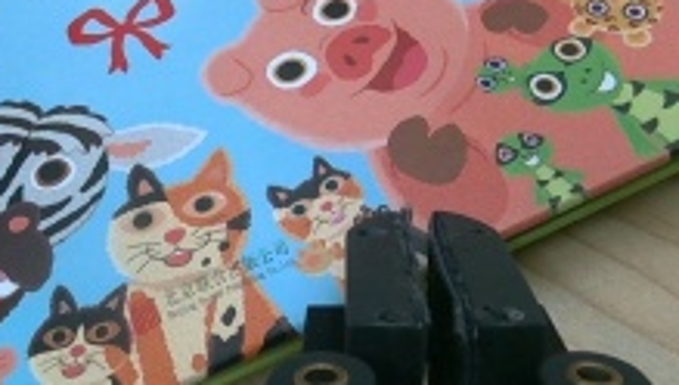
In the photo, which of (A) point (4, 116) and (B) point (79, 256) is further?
(A) point (4, 116)

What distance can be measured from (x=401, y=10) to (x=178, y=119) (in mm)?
51

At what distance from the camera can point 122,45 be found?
14.5cm

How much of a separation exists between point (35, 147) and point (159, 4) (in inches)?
1.67

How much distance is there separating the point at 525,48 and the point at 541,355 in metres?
0.080

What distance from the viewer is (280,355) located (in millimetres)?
106

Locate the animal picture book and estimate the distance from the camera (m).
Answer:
(175, 60), 0.141 m

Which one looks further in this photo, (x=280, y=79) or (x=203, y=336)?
(x=280, y=79)

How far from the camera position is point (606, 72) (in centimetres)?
12.7

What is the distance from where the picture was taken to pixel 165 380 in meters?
0.103

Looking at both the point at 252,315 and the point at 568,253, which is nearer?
the point at 252,315

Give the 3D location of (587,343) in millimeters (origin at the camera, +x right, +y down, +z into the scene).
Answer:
(45, 27, 119)

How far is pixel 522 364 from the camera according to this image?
69 millimetres

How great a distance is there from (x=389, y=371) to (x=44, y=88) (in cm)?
10.4

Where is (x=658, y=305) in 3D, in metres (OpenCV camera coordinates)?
(0.059, 0.021, 0.121)

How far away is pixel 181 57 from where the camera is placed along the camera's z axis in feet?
0.463

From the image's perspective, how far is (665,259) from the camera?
0.413 feet

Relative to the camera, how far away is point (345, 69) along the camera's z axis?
0.135m
